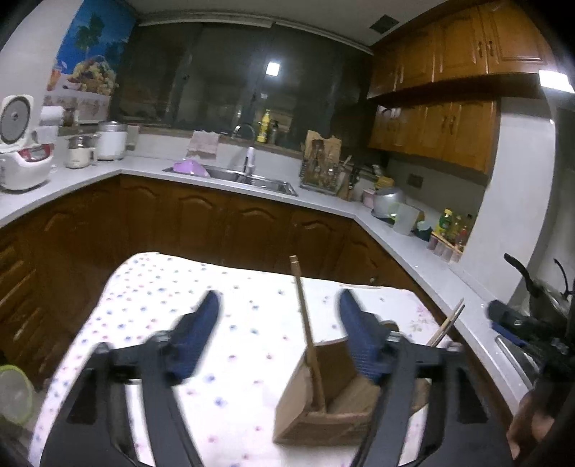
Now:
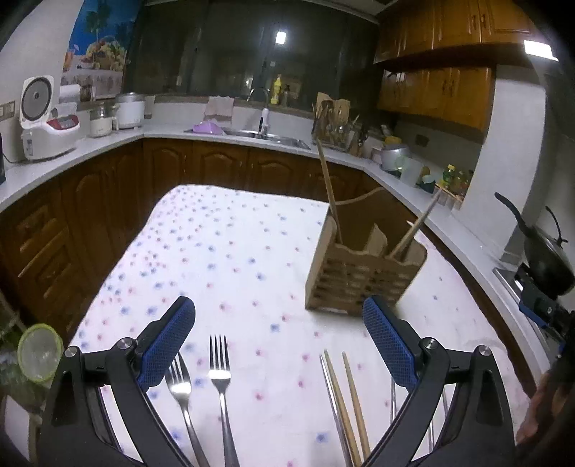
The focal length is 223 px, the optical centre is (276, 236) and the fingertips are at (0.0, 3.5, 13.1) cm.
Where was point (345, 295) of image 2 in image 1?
[321, 436]
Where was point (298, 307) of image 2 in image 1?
[264, 442]
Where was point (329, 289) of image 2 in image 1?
[301, 433]
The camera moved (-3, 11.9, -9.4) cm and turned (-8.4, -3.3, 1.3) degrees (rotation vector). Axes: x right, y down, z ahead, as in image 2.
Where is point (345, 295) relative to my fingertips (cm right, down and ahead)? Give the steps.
Match in image 1: (321, 436)
Lens distortion: too large to triangulate
Estimated depth ≈ 29.6 cm
Right of the camera ≈ 9.7 cm
Down from the camera ≈ 8.5 cm
Offset = (right, down, depth) − fingertips = (9.7, 8.5, 29.6) − (0.0, 3.5, 13.1) = (9.7, 5.0, 16.5) cm
Between the fingers? no
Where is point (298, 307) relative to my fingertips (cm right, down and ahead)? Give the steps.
Match in image 1: (264, 442)
Lens distortion: too large to triangulate
Estimated depth ≈ 31.4 cm
Right of the camera ≈ 3.1 cm
Down from the camera ≈ 10.5 cm
Offset = (right, down, depth) − fingertips = (3.1, 10.5, 31.4) − (0.0, 3.5, 13.1) = (3.1, 7.0, 18.3) cm
Between the fingers? no
